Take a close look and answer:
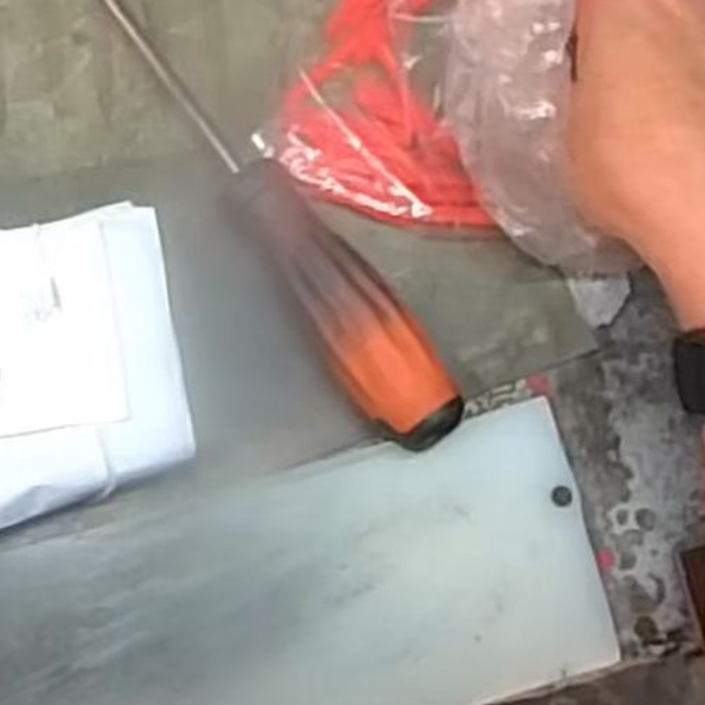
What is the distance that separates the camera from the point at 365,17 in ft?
1.370

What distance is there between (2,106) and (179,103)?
61 millimetres

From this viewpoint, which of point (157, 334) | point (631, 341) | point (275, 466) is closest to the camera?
point (157, 334)

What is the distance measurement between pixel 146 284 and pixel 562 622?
0.584 ft

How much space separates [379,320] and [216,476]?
0.241 ft

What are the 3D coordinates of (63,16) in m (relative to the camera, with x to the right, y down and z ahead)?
(-0.100, -0.115, 0.399)

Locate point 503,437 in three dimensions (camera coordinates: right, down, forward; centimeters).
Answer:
(5.0, 3.0, 39.3)

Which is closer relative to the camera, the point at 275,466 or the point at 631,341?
the point at 275,466

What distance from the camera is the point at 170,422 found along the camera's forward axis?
0.336 meters

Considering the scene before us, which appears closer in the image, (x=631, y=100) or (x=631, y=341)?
(x=631, y=100)

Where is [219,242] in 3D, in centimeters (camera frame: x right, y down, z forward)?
(-4.6, -3.7, 39.3)

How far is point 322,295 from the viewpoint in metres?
0.366

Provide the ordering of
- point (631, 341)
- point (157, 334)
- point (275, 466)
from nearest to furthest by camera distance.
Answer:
1. point (157, 334)
2. point (275, 466)
3. point (631, 341)

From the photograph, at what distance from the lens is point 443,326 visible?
1.339 feet

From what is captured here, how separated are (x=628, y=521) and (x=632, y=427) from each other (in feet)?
0.111

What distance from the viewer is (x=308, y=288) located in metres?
0.368

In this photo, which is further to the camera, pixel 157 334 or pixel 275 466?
pixel 275 466

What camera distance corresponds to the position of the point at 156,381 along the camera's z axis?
0.337 meters

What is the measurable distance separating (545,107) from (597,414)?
114 mm

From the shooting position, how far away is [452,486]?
38.3 cm

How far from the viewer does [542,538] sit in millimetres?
388

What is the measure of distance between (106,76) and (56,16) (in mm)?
27

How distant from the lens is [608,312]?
0.422 meters
